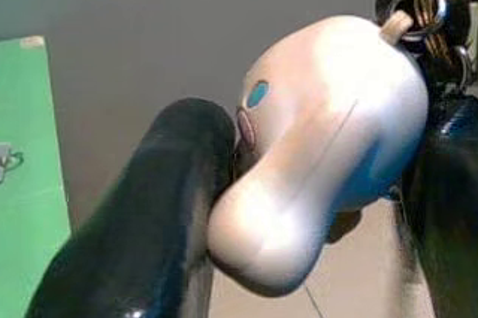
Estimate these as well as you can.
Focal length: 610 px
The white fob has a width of 25 mm.
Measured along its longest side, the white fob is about 37 mm.
